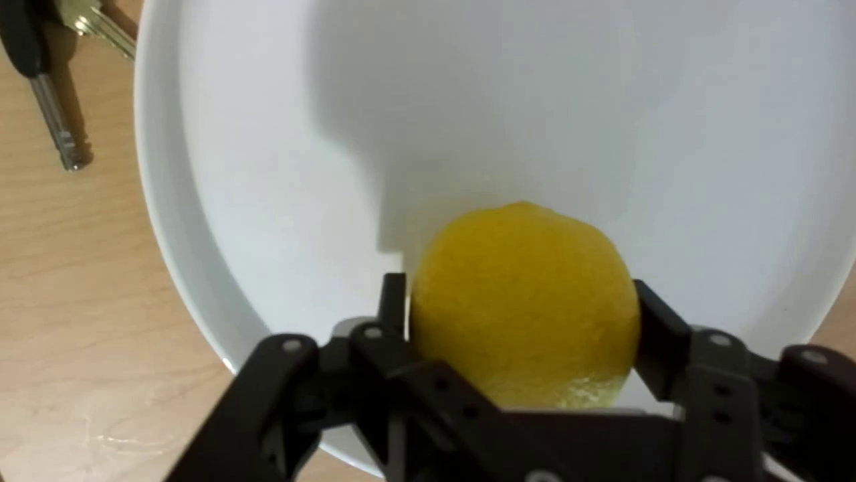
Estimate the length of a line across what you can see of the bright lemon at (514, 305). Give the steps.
Actual size ~ 6.5 cm
Edge pixels: (410, 303), (639, 308)
Size in pixels = sqrt((639 - 410)**2 + (308 - 303)**2) = 229 px
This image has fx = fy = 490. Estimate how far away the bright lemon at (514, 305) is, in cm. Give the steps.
Distance from the camera = focal length * actual size / size in pixels = 490 * 6.5 / 229 = 13.9 cm
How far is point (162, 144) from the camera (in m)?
0.150
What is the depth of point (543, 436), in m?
0.089
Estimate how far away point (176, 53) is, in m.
0.147
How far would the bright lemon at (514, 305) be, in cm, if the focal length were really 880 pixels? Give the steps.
Distance from the camera = focal length * actual size / size in pixels = 880 * 6.5 / 229 = 25.0 cm
